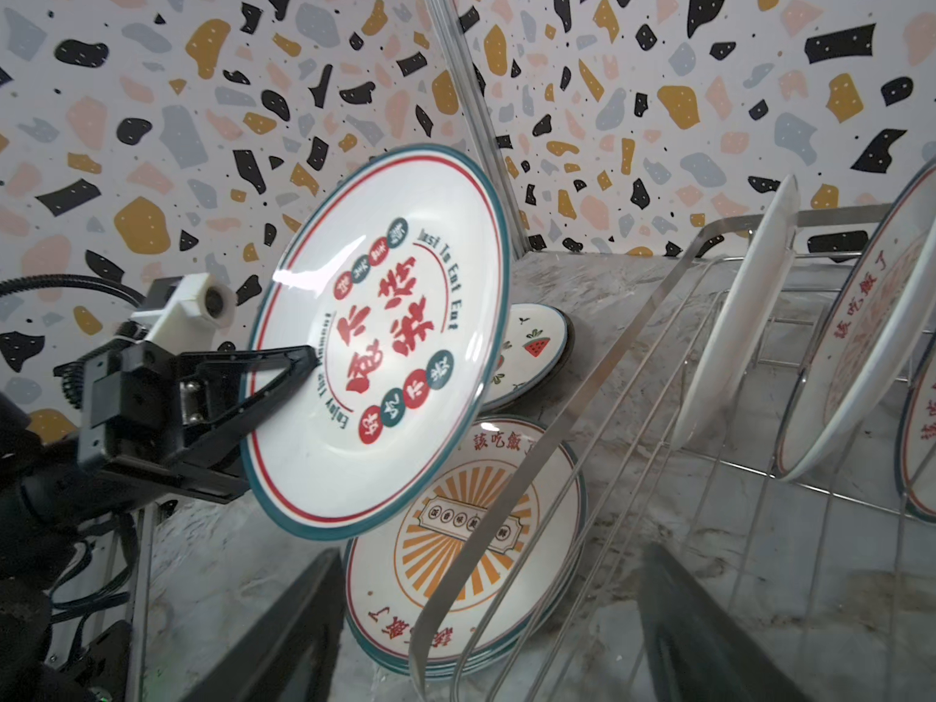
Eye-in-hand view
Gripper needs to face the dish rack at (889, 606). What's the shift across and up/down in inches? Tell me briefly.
Move 8.1 in right and 4.9 in down.

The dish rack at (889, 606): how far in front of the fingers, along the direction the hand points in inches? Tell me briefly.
Approx. 2.6 in.

